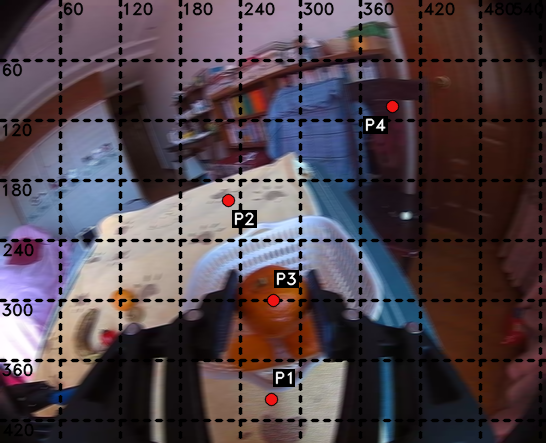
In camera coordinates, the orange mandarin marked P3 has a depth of 9.4 cm.
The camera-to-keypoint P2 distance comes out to 47.1 cm.
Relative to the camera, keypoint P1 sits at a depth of 14.4 cm.
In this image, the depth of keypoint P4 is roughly 68.2 cm.
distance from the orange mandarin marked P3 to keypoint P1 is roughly 13.7 cm
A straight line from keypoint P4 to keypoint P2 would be 78.5 cm long.
